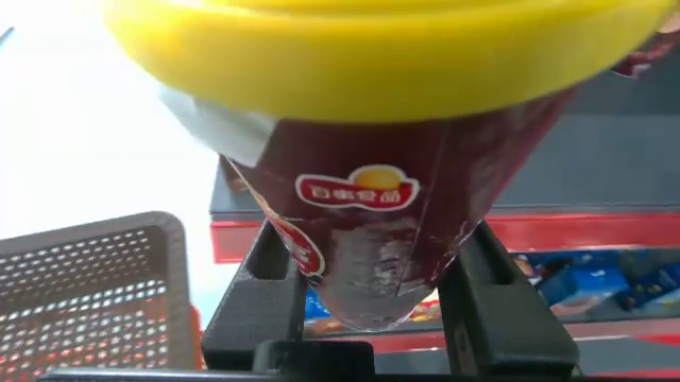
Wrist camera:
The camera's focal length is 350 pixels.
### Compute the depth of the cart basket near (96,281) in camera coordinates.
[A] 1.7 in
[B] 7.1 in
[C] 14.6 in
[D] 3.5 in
C

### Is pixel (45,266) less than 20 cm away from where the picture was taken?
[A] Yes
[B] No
B

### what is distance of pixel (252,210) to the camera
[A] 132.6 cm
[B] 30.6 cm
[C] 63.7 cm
B

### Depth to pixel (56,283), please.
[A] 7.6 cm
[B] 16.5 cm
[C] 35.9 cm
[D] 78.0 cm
C

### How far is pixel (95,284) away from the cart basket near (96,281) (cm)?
0.4 cm

